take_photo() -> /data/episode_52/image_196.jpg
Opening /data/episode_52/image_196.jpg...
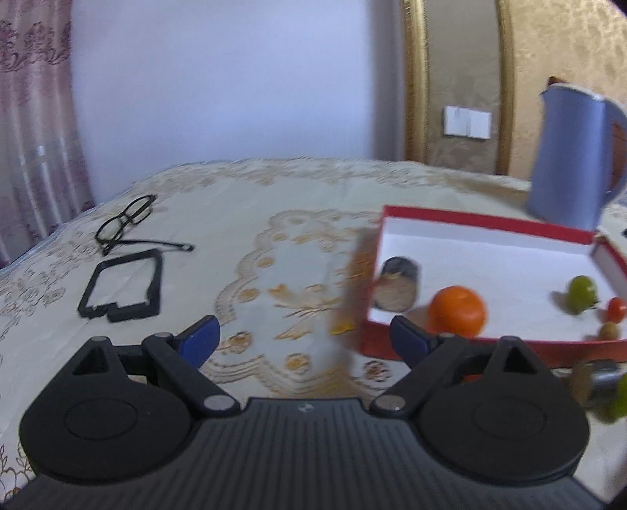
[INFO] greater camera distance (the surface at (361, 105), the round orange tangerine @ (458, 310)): surface at (361, 105)
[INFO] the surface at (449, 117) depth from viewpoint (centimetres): 76.2
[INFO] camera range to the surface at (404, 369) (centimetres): 17.3
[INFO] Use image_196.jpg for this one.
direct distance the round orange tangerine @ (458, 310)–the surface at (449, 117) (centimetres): 81.6
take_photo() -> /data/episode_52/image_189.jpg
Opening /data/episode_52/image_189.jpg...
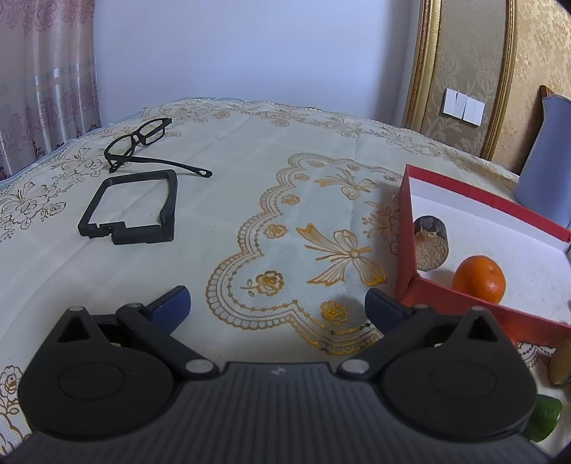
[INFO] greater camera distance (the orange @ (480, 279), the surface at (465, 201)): surface at (465, 201)
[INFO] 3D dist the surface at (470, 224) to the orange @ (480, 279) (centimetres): 13.9
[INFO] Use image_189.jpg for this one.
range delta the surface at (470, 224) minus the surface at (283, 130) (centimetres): -18.9
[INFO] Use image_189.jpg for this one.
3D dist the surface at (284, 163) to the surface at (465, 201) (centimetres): 23.2
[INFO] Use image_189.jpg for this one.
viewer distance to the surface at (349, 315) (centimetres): 15.3
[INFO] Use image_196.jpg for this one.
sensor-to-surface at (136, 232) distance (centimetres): 37.2
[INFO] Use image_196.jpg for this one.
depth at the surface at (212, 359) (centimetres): 18.5
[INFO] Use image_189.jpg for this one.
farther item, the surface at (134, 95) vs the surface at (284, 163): surface at (134, 95)
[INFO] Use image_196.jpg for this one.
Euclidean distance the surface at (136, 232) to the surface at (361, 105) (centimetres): 76.9
